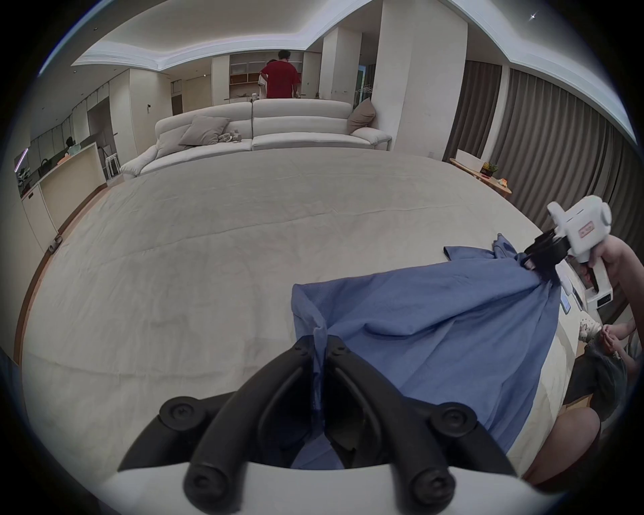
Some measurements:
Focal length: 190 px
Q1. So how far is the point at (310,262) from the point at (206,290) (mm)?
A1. 141 mm or so.

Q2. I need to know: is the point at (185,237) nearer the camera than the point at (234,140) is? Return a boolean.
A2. True

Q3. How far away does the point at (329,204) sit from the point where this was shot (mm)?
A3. It's roughly 369 mm from the lens.

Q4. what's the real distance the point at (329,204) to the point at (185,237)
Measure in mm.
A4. It's about 276 mm.

